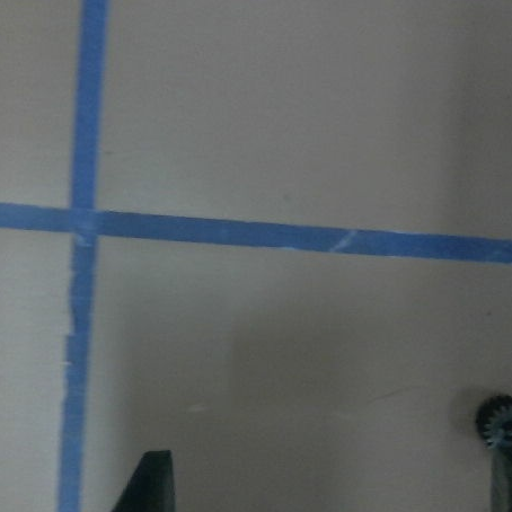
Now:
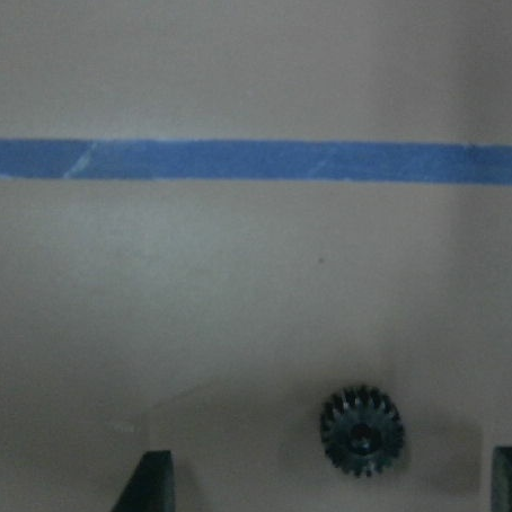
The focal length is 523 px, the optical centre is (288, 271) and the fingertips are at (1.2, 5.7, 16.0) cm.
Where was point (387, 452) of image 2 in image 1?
out of view
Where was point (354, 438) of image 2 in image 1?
[504, 429]
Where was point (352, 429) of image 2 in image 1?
[504, 423]
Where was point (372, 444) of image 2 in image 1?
out of view
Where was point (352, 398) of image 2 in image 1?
[503, 404]
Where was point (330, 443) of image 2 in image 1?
[490, 432]
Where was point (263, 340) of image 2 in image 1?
[445, 362]
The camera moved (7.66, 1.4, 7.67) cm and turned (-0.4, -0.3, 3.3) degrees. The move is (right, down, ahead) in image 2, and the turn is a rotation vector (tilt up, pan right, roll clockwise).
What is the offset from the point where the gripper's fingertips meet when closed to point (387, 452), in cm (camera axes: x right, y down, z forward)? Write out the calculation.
Same point in image 1: out of view, so can't triangulate
Depth ≈ 14.1 cm
Right of the camera = (x - centre x) × depth / focal length = (387 - 288) × 14.1 / 523 = 2.7 cm
Down from the camera = (y - centre y) × depth / focal length = (452 - 271) × 14.1 / 523 = 4.9 cm
Offset = (right, down, depth) - fingertips = (2.7, 4.9, 14.1) - (1.2, 5.7, 16.0) = (1.5, -0.8, -1.9) cm
If I closed now, would that point be between the fingertips? maybe
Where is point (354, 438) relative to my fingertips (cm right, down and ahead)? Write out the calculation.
Same point in image 1: (504, 429)
Lens distortion: small
Without the rotation = (504, 429) rotated by (0.4, 0.3, -3.3) degrees = (515, 413)
Parallax in x = 515 - 354 = 161 px
Pixels from centre = 515 - 288 = 227 px
Depth = (focal length × move right - pixels from centre × move ahead) / parallax = (523 × 7.66 - 227 × 7.67) / 161 = (4006.18 - 1741.09) / 161 = 2265.09 / 161 = 14.1 cm
Right of the camera = (x - centre x) × depth / focal length = (354 - 288) × 14.1 / 523 = 1.8 cm
Down from the camera = (y - centre y) × depth / focal length = (438 - 271) × 14.1 / 523 = 4.5 cm
Offset = (right, down, depth) - fingertips = (1.8, 4.5, 14.1) - (1.2, 5.7, 16.0) = (0.6, -1.2, -1.9) cm
If I closed now, would that point be between the fingertips? maybe
